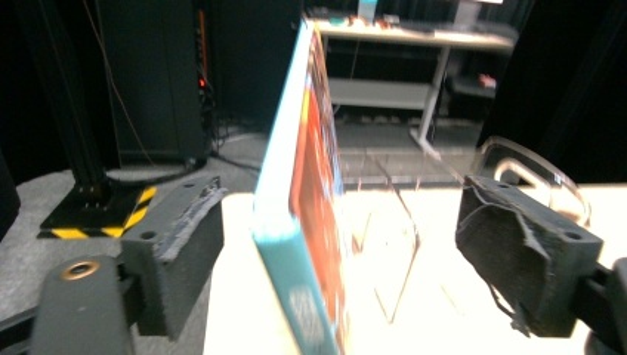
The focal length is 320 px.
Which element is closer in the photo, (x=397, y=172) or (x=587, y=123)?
(x=397, y=172)

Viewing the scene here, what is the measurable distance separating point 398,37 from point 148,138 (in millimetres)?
1300

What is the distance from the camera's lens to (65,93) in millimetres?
1101

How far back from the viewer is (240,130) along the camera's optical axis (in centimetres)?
216.5

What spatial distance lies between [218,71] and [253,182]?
0.779 metres

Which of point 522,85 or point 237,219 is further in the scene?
point 522,85

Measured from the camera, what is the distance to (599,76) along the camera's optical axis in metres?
1.268

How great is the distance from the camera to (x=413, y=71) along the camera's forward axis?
2.075 metres

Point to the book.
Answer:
[299, 222]

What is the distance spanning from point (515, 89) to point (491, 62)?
2.761 feet

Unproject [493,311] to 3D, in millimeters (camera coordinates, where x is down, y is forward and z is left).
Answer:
(145, 345, -195)

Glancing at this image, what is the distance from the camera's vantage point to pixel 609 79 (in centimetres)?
129.0

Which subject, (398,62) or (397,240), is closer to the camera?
(397,240)

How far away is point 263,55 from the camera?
5.887 ft

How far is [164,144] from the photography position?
159.9 centimetres

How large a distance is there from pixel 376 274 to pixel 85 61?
4.505ft

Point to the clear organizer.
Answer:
[402, 222]

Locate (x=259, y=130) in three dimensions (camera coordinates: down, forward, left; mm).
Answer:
(-316, 2178, 366)

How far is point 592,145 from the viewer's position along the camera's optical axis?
1406 millimetres
